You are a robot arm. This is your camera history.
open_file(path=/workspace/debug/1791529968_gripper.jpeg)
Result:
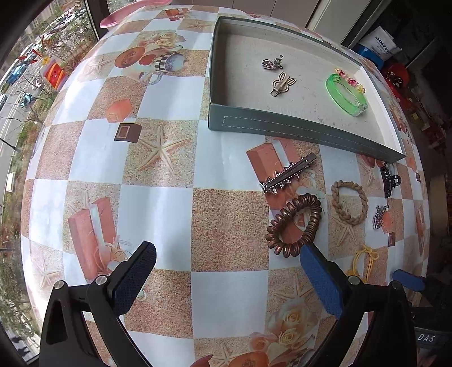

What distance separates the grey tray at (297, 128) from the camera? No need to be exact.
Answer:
6 inches
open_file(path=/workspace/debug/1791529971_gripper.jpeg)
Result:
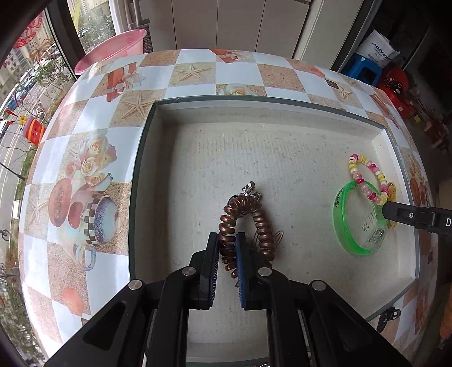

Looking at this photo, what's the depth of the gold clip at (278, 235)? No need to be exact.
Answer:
5 inches
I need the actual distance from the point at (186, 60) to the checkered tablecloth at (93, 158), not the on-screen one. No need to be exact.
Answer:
8 inches
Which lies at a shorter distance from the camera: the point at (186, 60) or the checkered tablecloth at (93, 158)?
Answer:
the checkered tablecloth at (93, 158)
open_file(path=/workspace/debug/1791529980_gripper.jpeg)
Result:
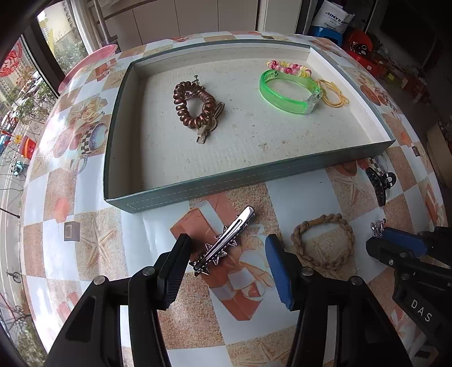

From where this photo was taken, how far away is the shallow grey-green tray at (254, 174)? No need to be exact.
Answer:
5 inches
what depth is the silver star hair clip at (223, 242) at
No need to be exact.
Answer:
5 inches
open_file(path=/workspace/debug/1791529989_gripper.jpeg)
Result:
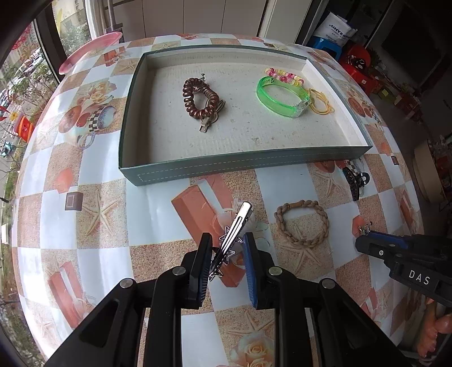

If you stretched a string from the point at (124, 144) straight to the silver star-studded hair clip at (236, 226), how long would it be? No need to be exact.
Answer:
5 inches
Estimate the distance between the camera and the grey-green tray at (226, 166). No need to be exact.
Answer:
6 inches
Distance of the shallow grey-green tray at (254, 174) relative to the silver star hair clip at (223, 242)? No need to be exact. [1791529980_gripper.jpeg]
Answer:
2 inches
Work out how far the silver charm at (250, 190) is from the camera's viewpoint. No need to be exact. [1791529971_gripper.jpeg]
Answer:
6 inches
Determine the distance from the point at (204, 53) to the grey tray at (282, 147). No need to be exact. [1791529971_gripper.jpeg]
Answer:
9 inches
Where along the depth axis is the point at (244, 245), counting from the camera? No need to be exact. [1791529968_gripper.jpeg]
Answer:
5 inches
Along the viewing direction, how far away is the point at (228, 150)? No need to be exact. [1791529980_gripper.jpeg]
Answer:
6 inches
